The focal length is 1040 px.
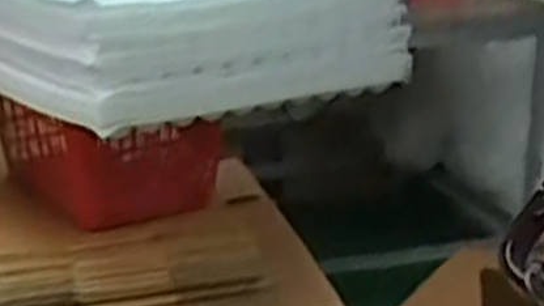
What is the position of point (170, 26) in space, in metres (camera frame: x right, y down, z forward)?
(-0.077, -0.096, 0.796)

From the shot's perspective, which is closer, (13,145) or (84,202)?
(84,202)

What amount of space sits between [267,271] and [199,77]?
0.663 ft

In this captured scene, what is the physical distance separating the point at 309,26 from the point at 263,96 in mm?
71

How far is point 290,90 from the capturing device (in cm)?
85.0

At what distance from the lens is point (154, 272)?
0.894 meters

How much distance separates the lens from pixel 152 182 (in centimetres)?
98.6

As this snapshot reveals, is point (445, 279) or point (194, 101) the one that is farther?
point (445, 279)

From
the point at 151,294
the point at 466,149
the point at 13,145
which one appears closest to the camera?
the point at 151,294

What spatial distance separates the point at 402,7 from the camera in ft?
2.955

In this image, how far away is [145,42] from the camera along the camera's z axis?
77.5 centimetres

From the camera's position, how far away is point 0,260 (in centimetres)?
87.6

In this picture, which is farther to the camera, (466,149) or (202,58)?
(466,149)

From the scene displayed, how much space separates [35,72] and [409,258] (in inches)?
58.49

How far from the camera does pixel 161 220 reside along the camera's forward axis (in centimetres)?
95.6

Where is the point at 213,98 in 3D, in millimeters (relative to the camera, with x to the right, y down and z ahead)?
(-45, -42, 805)

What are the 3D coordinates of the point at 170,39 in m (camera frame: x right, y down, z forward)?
(-0.076, -0.085, 0.787)

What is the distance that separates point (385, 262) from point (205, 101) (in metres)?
1.378

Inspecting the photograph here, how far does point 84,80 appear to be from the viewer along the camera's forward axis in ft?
2.473

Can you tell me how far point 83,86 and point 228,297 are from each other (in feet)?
0.824

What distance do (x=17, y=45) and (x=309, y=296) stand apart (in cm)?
34.2

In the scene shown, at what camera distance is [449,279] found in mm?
1668

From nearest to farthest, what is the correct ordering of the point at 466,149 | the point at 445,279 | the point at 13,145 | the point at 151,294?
the point at 151,294
the point at 13,145
the point at 445,279
the point at 466,149
